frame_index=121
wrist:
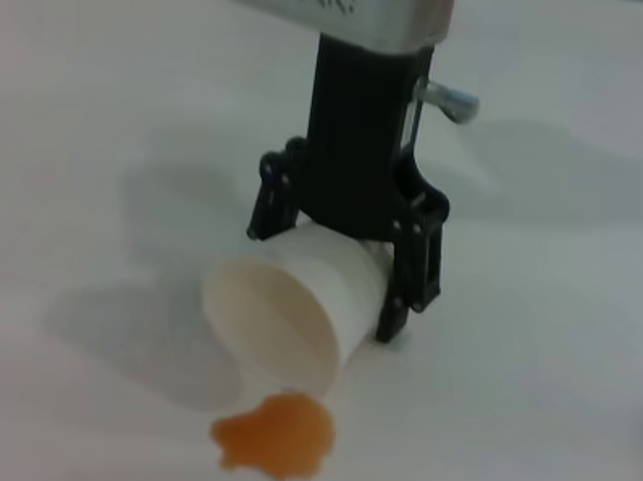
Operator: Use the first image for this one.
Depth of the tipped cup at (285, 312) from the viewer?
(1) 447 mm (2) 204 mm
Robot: 1
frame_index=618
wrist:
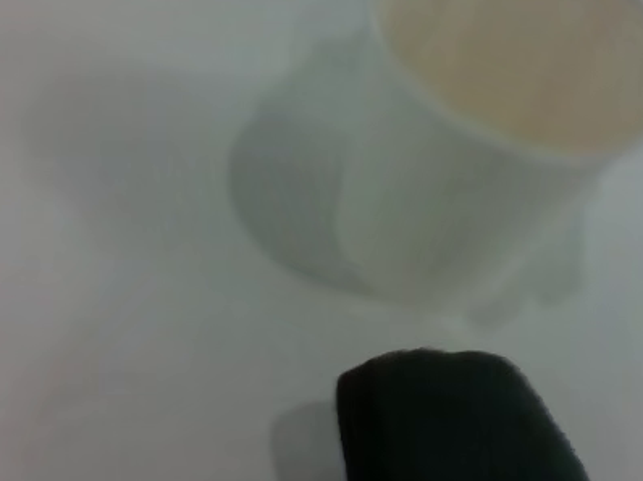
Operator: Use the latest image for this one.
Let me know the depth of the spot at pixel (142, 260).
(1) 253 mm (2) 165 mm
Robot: 1
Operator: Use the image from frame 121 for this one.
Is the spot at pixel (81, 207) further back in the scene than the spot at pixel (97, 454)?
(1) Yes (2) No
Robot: 1
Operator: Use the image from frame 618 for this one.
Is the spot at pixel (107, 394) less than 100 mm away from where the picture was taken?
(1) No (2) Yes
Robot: 1
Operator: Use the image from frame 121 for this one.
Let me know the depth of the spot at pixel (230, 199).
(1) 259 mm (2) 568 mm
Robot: 2
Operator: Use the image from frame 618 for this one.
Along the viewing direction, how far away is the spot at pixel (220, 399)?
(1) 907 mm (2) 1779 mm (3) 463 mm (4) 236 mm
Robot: 4
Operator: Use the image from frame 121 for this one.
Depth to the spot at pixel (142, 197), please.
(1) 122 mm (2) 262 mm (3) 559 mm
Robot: 3
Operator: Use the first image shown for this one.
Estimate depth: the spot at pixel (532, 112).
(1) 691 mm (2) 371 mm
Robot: 1
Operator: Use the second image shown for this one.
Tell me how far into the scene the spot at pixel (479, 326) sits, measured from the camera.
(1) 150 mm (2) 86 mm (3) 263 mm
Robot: 3
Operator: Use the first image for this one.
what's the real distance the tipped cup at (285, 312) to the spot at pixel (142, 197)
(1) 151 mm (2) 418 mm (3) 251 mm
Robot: 1
